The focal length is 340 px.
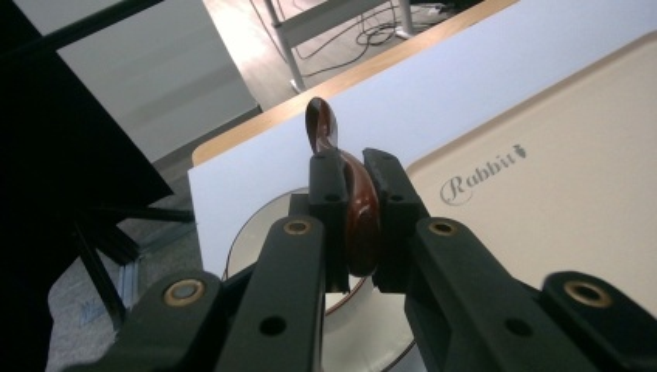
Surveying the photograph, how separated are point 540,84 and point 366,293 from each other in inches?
13.79

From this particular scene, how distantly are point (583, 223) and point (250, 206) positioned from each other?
12.75 inches

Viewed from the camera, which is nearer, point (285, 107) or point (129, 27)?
point (285, 107)

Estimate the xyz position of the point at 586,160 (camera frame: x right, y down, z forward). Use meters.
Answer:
(0.235, -0.024, 0.304)

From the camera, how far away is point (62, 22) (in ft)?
4.228

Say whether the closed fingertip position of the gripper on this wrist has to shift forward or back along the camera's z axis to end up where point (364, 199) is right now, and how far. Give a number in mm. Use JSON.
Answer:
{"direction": "back", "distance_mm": 19}

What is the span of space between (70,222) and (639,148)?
149.1 centimetres

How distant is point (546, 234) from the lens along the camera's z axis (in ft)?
0.875

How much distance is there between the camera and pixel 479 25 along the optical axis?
1.803ft

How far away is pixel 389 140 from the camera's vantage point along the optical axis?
411 millimetres

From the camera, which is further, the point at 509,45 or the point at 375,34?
the point at 375,34

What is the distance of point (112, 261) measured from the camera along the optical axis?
1.397 metres

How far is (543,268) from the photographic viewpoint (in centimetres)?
24.9

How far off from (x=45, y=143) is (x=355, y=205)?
1.341 metres

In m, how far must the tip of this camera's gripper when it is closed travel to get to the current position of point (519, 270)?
0.213

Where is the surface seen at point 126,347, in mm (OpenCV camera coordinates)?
(-30, 24, 50)

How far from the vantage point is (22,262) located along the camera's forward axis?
41.34 inches

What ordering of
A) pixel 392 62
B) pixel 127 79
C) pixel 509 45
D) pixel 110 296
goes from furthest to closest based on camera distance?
pixel 127 79, pixel 110 296, pixel 392 62, pixel 509 45

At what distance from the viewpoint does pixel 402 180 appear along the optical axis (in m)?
0.096

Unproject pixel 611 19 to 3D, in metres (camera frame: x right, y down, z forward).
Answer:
(0.380, -0.224, 0.449)

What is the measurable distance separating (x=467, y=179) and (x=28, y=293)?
1310 millimetres

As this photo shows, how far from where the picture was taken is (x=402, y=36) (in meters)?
2.195

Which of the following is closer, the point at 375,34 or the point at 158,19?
the point at 158,19

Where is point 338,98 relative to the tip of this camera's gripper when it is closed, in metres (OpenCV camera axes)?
(0.011, -0.131, 0.410)

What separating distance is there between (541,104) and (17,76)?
1.285 m

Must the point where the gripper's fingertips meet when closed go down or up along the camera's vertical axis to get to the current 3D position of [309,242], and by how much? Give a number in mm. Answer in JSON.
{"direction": "down", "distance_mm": 17}

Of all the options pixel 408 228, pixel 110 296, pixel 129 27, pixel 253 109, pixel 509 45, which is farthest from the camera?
pixel 253 109
